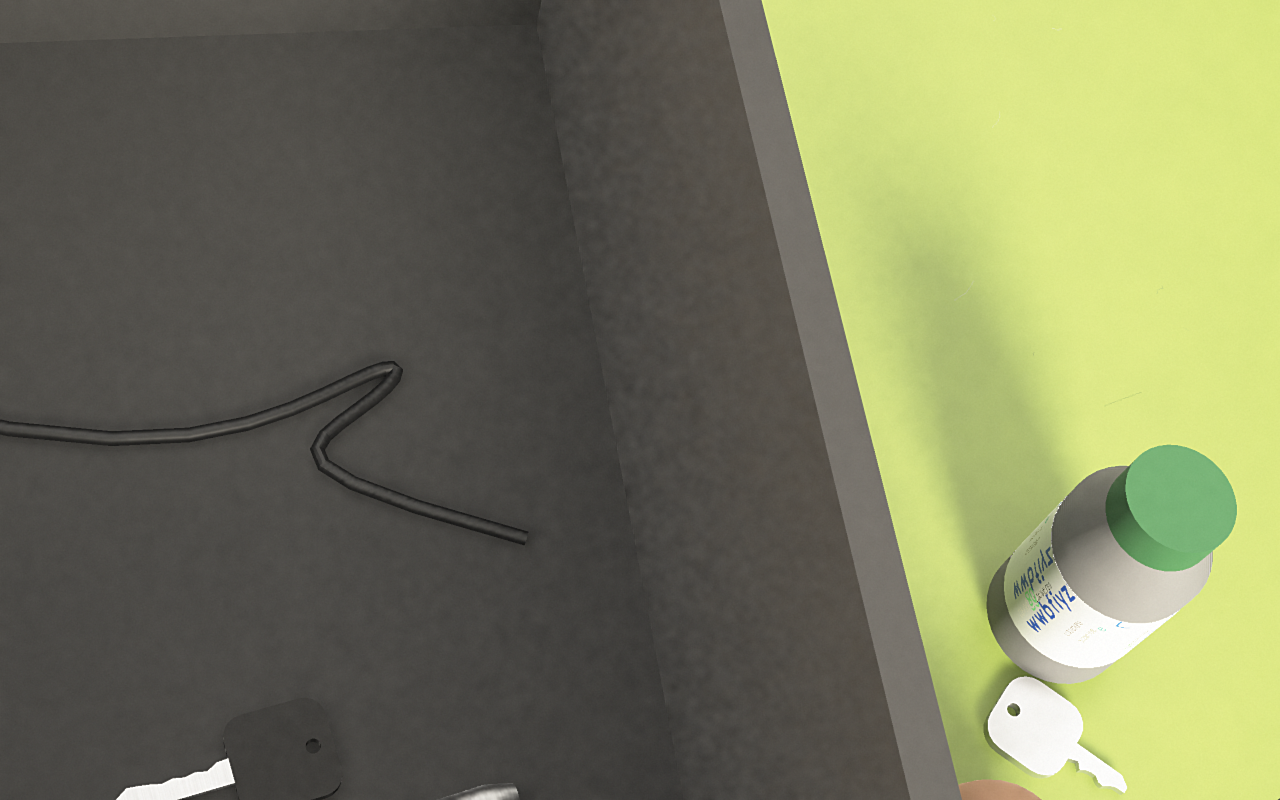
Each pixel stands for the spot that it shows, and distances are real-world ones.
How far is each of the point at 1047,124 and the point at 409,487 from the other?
0.839 feet

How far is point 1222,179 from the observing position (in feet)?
2.137

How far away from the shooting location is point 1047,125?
64.8cm

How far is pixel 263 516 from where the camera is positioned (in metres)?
0.533

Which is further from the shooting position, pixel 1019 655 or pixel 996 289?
pixel 996 289

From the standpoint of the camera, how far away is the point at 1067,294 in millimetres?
619

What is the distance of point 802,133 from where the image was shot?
0.628 meters

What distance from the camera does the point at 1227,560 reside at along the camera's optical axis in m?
0.586

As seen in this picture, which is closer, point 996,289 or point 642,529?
point 642,529

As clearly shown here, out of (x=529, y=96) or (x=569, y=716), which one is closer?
(x=569, y=716)

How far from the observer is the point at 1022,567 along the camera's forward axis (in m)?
0.538

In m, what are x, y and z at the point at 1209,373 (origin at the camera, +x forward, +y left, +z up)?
(0.615, -0.182, 0.008)

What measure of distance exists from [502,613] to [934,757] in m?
0.198

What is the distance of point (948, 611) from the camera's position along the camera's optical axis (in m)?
0.561

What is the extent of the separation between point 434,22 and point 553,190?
69 millimetres

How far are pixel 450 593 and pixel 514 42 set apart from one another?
0.190m

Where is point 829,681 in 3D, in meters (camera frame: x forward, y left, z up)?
(0.393, -0.039, -0.057)
